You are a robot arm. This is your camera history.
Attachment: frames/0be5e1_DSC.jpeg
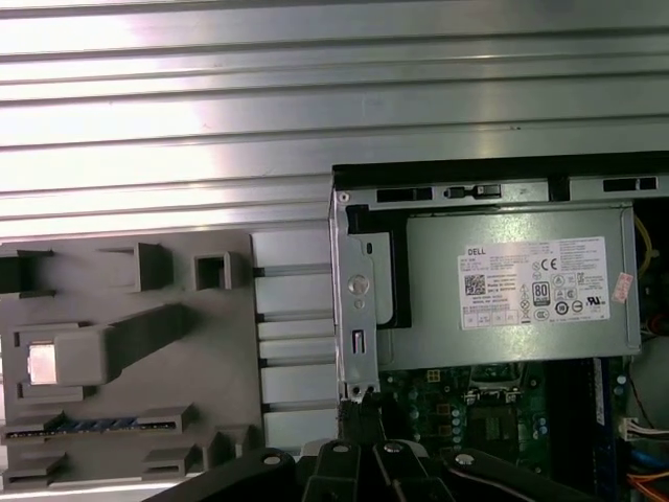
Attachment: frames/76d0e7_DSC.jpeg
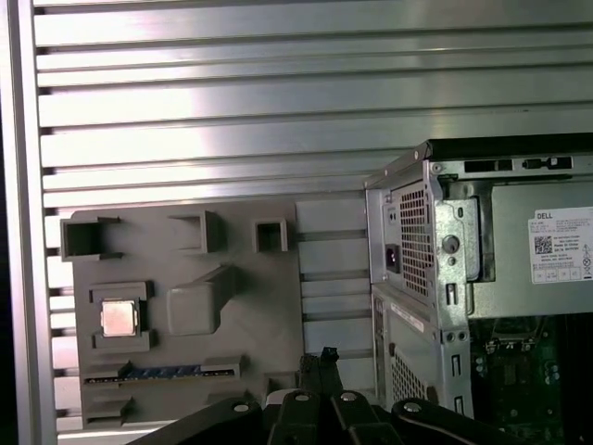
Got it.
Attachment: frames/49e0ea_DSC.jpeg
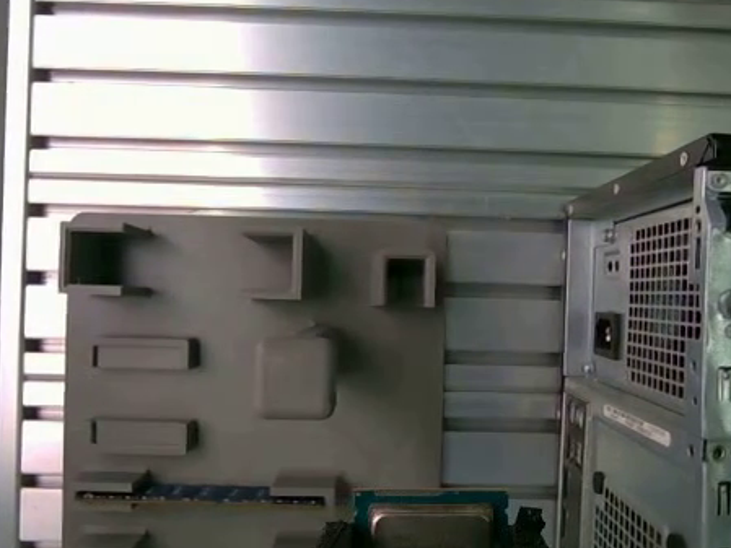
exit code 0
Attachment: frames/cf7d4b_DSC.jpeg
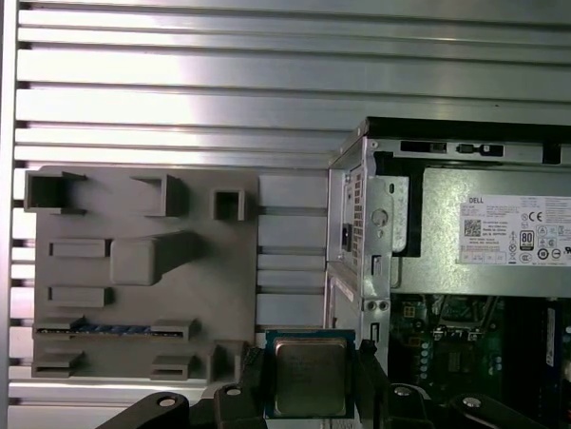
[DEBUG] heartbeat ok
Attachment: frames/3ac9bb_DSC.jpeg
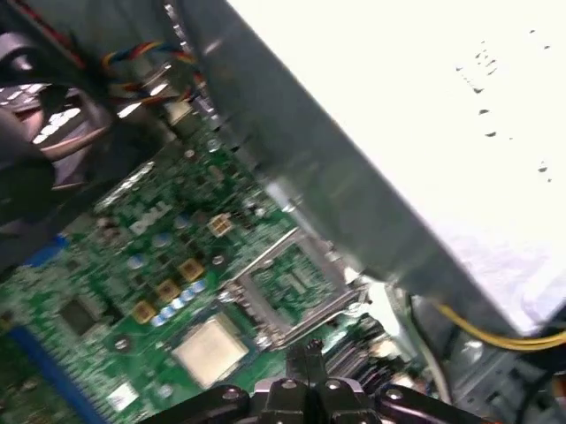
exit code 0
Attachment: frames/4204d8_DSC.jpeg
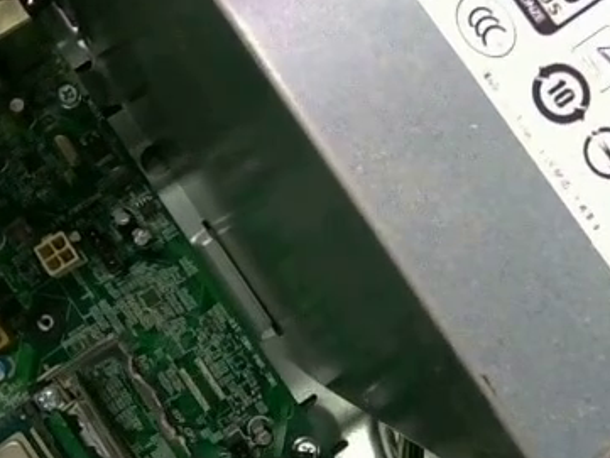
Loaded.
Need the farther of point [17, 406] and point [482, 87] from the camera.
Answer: point [17, 406]
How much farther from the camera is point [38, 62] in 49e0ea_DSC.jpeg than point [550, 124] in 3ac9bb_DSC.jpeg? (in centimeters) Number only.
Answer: 31.4
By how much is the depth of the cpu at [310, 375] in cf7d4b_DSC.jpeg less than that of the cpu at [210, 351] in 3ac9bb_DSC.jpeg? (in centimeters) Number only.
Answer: 5.1
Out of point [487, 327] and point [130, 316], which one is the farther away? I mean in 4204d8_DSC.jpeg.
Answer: point [130, 316]
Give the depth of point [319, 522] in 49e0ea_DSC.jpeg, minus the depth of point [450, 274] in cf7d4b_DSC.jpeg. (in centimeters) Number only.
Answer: 14.4
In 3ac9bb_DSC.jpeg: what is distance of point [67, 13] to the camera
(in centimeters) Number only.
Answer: 11.5
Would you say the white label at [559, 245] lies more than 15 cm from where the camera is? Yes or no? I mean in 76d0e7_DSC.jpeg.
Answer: yes
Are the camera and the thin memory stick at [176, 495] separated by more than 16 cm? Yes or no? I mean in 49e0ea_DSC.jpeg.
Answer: yes
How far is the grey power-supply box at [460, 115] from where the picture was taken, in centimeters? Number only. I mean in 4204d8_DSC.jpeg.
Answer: 7.4
